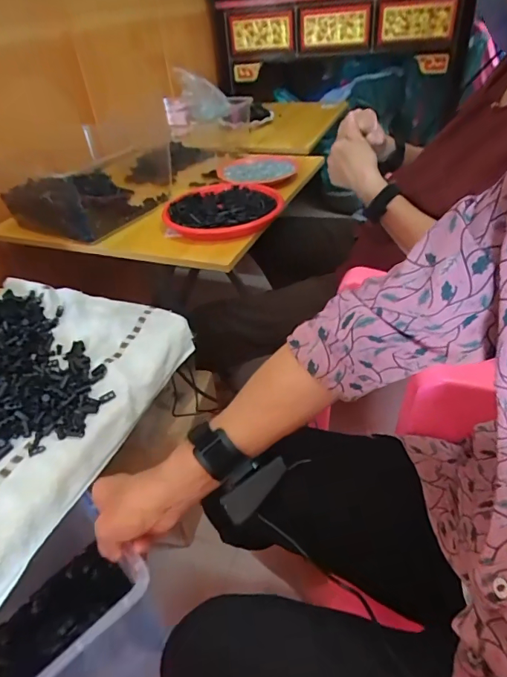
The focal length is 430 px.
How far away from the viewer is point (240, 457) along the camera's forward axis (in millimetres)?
405

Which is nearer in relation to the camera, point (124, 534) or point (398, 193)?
point (124, 534)

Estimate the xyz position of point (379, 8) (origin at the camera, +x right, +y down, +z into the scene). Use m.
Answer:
(0.463, -1.211, 1.593)

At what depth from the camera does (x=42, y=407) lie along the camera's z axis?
48.4cm

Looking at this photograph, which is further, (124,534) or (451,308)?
(124,534)

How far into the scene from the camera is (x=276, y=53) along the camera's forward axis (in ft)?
5.95

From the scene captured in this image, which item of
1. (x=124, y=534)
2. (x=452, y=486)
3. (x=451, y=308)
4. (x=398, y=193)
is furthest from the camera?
(x=398, y=193)

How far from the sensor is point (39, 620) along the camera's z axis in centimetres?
52.6

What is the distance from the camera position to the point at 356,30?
1626mm

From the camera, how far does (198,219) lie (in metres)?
0.83

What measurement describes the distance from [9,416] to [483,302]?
476 millimetres

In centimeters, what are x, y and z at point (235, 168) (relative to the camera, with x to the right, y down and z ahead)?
(-4.3, -39.9, 101.7)

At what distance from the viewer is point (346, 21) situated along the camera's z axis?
1.63 metres

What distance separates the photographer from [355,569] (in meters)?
0.49

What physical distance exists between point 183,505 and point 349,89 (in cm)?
185.1

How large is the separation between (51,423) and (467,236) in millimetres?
443

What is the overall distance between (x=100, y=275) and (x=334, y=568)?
871 mm

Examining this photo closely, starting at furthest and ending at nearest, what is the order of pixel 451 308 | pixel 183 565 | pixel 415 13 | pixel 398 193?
pixel 415 13 > pixel 183 565 > pixel 398 193 > pixel 451 308

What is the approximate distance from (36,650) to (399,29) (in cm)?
204.8

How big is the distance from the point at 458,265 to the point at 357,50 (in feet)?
5.64

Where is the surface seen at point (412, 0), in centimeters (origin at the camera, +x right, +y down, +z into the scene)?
(55.8, -118.3, 151.8)

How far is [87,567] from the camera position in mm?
591

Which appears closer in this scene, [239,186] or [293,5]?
[239,186]
